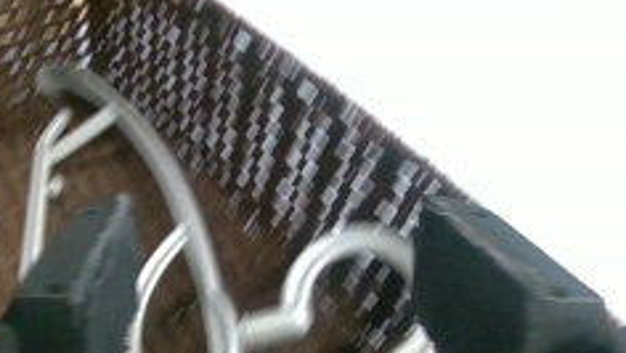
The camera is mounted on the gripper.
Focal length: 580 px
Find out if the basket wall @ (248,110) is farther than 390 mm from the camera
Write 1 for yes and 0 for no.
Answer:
0
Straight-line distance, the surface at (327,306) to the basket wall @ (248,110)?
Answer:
About 111 mm.
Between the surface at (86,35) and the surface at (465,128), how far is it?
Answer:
About 283 mm.
